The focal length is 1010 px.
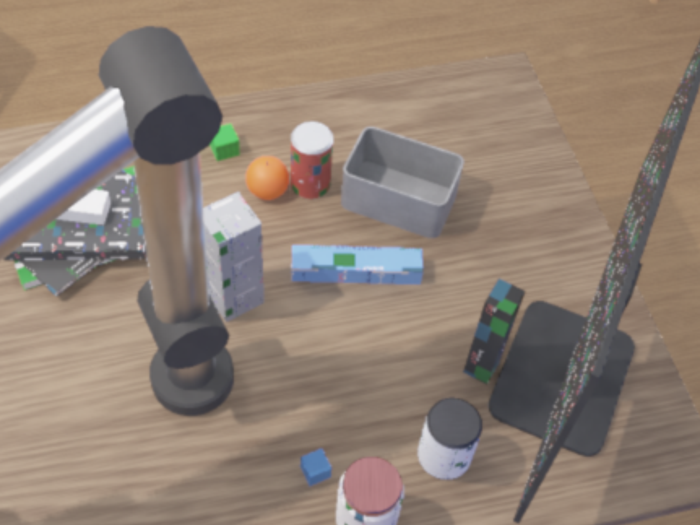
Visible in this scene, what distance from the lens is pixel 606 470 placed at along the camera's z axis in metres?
1.416

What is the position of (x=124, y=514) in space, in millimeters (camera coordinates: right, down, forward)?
(-303, 338, 1341)

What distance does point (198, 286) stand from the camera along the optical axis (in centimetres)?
121.6

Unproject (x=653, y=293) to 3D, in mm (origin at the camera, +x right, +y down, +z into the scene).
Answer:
(722, 73, 2420)

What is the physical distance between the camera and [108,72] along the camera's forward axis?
963 millimetres

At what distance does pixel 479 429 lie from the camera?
1.320m

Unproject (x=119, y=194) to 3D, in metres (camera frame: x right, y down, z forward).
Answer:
(-0.364, -0.108, 1.577)

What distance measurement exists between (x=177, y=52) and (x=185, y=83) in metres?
0.046

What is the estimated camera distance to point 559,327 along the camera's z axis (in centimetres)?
153.2

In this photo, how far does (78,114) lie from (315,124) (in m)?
0.670

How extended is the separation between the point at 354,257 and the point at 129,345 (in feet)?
1.201

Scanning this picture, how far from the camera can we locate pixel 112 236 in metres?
1.531

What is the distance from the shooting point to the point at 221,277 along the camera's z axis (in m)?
1.413

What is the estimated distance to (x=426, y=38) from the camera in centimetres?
286.9

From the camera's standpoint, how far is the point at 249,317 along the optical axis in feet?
4.998
